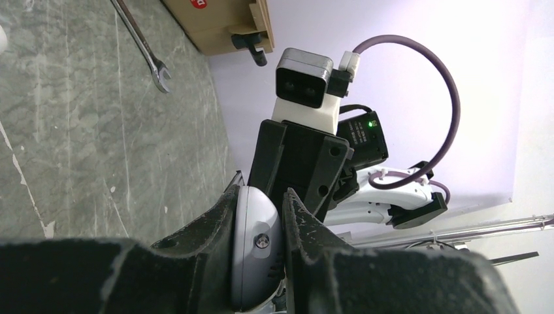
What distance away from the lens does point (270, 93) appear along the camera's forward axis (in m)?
0.783

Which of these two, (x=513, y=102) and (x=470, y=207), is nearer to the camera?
(x=513, y=102)

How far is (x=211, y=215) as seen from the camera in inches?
4.03

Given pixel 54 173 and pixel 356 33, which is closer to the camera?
pixel 54 173

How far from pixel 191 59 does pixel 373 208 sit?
18.88 inches

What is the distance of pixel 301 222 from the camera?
0.097 meters

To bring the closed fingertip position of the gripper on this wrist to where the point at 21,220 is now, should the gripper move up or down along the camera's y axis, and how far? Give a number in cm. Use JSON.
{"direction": "down", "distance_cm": 2.5}

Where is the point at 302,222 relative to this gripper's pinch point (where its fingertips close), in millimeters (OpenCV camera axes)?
(15, 4, -52)

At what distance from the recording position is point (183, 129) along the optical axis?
49.9 centimetres

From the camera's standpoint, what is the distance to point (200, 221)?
0.096 meters

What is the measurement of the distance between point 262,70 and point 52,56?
56.8 cm

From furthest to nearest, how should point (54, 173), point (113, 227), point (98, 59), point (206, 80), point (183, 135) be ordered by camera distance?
point (206, 80)
point (183, 135)
point (98, 59)
point (113, 227)
point (54, 173)

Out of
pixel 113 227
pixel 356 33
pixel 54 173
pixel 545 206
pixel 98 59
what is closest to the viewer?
pixel 54 173

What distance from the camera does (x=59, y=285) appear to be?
1.24 inches

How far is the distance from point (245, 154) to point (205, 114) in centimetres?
23.1

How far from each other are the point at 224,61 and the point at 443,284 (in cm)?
80.2

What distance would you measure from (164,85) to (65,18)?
0.180 m

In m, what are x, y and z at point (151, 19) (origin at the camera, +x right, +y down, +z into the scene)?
(-0.200, -0.223, 0.449)

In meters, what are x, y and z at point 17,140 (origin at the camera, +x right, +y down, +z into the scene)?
(-0.187, -0.013, 0.202)

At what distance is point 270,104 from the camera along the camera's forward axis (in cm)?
79.1

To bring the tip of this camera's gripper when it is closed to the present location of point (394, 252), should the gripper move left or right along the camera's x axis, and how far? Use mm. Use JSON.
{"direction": "right", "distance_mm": 21}

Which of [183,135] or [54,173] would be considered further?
[183,135]

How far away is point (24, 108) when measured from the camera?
211mm

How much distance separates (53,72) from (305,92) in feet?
0.722

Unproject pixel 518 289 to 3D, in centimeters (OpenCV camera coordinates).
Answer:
(81.1, 43.7, 93.5)

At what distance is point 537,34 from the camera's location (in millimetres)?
742

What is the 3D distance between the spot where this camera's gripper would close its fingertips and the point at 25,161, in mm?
187
